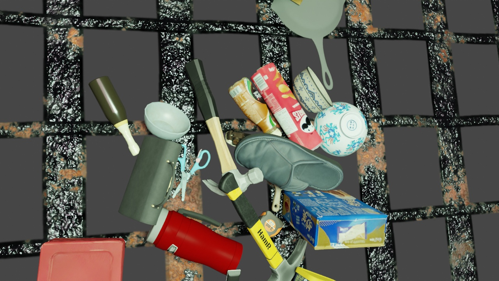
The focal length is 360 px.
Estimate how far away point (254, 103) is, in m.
0.83
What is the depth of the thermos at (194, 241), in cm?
79.4
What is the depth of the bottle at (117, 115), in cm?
79.8
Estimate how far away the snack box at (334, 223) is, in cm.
79.5
